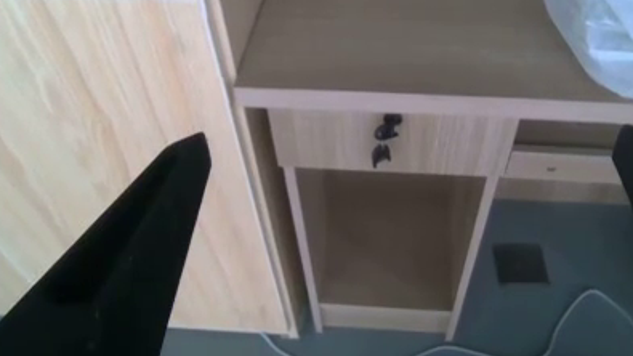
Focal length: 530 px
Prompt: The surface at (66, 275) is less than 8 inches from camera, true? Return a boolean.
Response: true

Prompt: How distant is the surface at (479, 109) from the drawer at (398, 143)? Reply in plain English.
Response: That's roughly 4.3 inches.

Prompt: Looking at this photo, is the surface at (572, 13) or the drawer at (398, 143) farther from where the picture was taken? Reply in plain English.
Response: The drawer at (398, 143).

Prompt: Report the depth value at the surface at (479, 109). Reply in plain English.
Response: Estimated at 21.9 inches.

